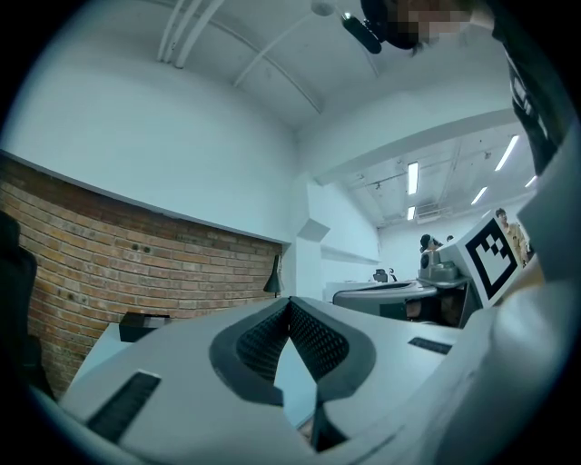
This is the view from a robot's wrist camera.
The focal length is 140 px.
Question: Between the spot at <165, 250> and the spot at <367, 193>, what's closest to the camera?
A) the spot at <367, 193> B) the spot at <165, 250>
Answer: B

Question: Between the spot at <305, 126> and the spot at <353, 195>, what's closest to the camera?
A) the spot at <305, 126> B) the spot at <353, 195>
Answer: A

Question: Camera distance of the spot at <306, 212>?
A) 66 cm B) 215 cm C) 36 cm D) 119 cm
Answer: D

Question: Could you estimate how far the spot at <265, 153> is from the camera?
A) 71 cm B) 210 cm C) 41 cm D) 122 cm
Answer: D

